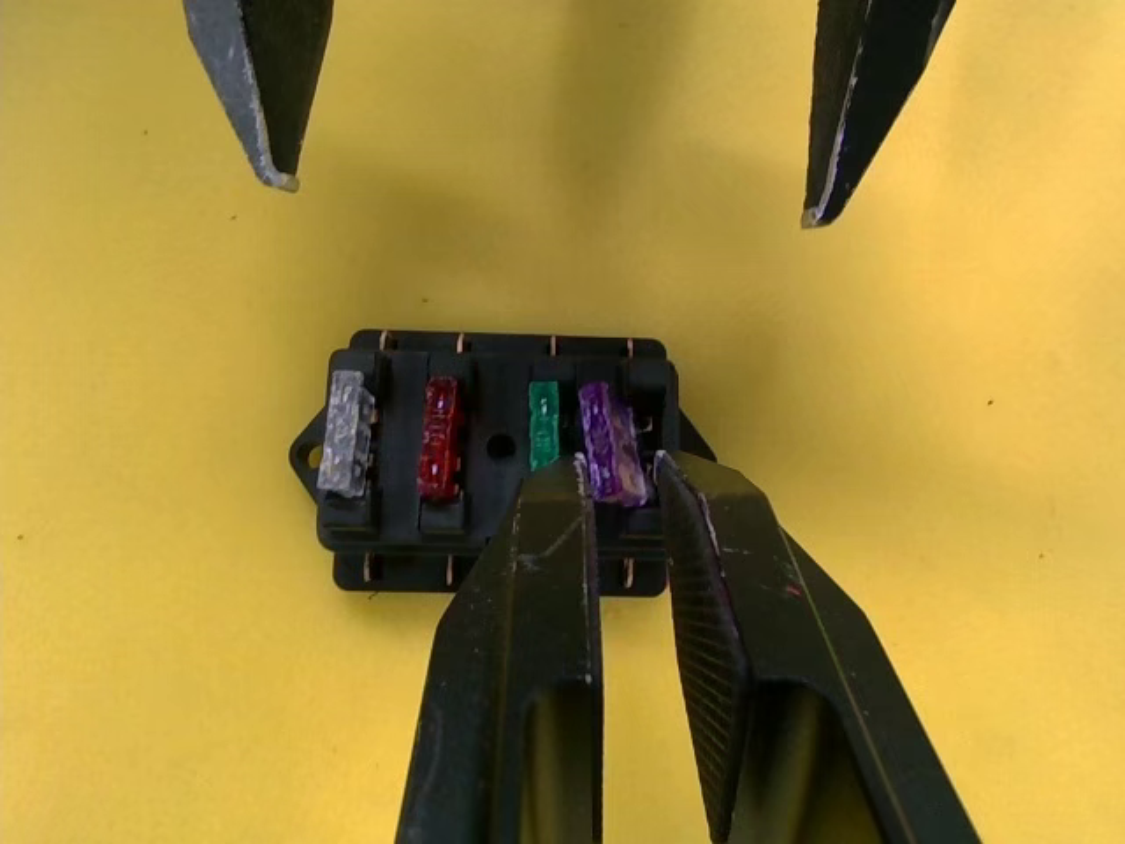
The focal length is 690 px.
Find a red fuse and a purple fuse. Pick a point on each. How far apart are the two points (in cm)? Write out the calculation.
Red fuse: pixel (440, 436), depth ≈ 12.1 cm
Purple fuse: pixel (605, 440), depth ≈ 11.9 cm
Difference in the image plane ≈ 2.9 cm
Depth difference = 12.1 − 11.9 = 0.2 cm
Straight-line distance = √(difference in the image plane² + depth difference²) = √(2.9² + 0.2²) = 2.9 cm
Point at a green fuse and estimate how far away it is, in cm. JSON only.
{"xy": [544, 422], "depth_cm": 12.4}
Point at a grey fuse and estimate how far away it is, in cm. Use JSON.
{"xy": [350, 433], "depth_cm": 11.6}
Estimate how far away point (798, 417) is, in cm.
14.2
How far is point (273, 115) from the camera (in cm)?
9.1
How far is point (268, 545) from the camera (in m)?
0.133
